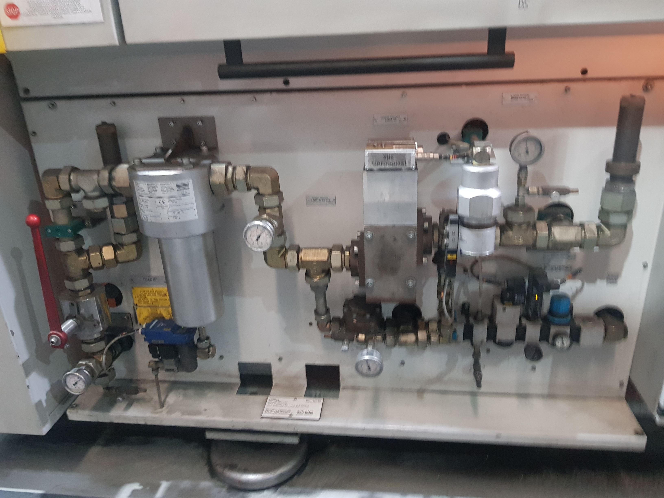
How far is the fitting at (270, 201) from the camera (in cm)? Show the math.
Endpoints: (254, 201), (283, 199)
Physical size: about 6.5 cm
Apparent size = sqrt((283 - 254)^2 + (201 - 199)^2) = 29 px
Focal length: about 500 px
Distance from the camera = focal length * physical size / apparent size = 500 * 6.5 / 29 = 112.1 cm
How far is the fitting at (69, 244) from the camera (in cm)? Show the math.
Endpoints: (55, 246), (84, 241)
Physical size: about 7.5 cm
Apparent size = sqrt((84 - 55)^2 + (246 - 241)^2) = 29 px
Distance from the camera = focal length * physical size / apparent size = 500 * 7.5 / 29 = 129.3 cm
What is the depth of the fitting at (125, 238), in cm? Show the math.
Endpoints: (114, 239), (137, 237)
Physical size: about 5.2 cm
Apparent size = sqrt((137 - 114)^2 + (239 - 237)^2) = 23 px
Distance from the camera = focal length * physical size / apparent size = 500 * 5.2 / 23 = 113.0 cm
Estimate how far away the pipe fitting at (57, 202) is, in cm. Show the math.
Endpoints: (46, 207), (72, 200)
Physical size: about 6.5 cm
Apparent size = sqrt((72 - 46)^2 + (207 - 200)^2) = 27 px
Distance from the camera = focal length * physical size / apparent size = 500 * 6.5 / 27 = 120.4 cm
